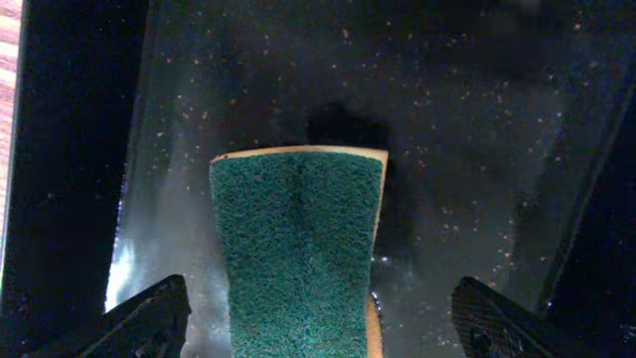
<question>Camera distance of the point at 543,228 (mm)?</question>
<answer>122mm or so.</answer>
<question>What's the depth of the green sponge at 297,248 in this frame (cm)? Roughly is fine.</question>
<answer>The green sponge at 297,248 sits about 11cm away.</answer>
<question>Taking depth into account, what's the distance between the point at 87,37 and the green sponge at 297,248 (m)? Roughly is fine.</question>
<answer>About 0.09m, straight-line.</answer>
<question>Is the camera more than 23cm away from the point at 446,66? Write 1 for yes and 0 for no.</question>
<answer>0</answer>
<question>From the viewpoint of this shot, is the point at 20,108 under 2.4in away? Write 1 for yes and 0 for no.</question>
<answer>0</answer>
